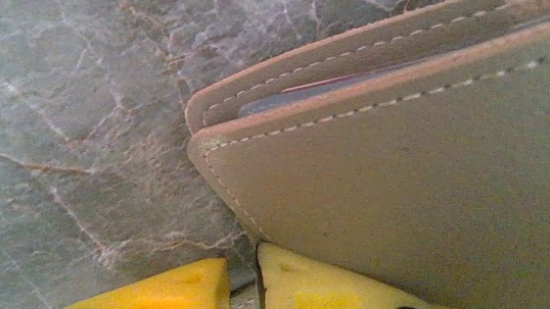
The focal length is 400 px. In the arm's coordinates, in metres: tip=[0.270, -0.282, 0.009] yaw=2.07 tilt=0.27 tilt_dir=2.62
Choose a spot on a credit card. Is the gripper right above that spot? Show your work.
Credit card: at (322, 87)
Where the gripper would land: (240, 264)
Offset right in the picture ≈ 0.014 m
Offset up in the picture ≈ 0.044 m
Picture right, in the arm's axes = (cos(yaw), sin(yaw)) = (cos(2.07), sin(2.07)) = (-0.479, 0.878)
Picture up, in the arm's axes = (-sin(yaw), cos(yaw)) = (-0.878, -0.479)
Move = offset right × picture right + offset up × picture up = 0.014 × (-0.479, 0.878) + 0.044 × (-0.878, -0.479) = (-0.045, -0.009) m
Goal = tip + move = (0.270, -0.282) + (-0.045, -0.009) = (0.225, -0.291) m
Distance to move = √((-0.045)² + (-0.009)²) = 0.046 m
Lined up (within 0.02 m)? 0.046 ≥ 0.02, so no
